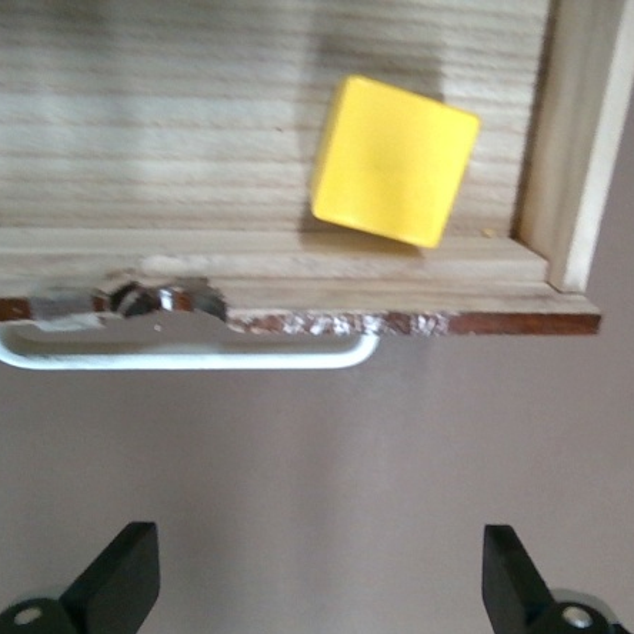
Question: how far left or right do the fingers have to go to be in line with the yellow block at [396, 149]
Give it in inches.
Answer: right by 1.0 in

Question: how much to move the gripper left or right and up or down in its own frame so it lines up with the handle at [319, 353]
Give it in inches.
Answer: left by 0.2 in; up by 2.1 in

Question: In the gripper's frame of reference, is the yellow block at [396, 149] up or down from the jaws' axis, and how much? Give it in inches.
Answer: up by 5.1 in

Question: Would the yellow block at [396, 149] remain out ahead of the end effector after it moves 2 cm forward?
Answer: yes

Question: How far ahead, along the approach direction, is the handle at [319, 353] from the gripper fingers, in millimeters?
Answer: around 87 mm

